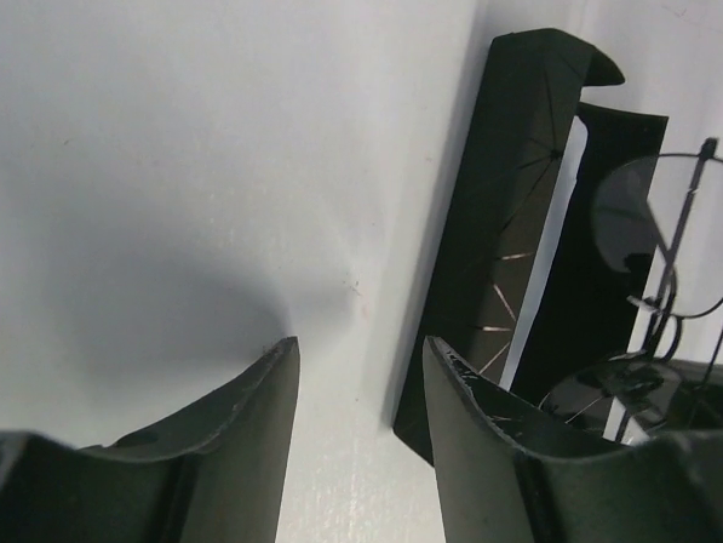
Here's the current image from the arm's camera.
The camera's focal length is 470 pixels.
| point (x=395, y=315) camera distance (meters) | 0.18 |
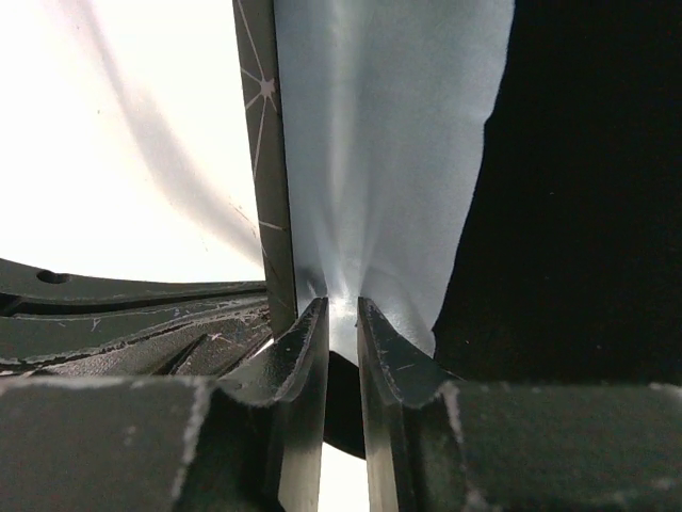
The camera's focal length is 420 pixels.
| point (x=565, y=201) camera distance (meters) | 0.09 |
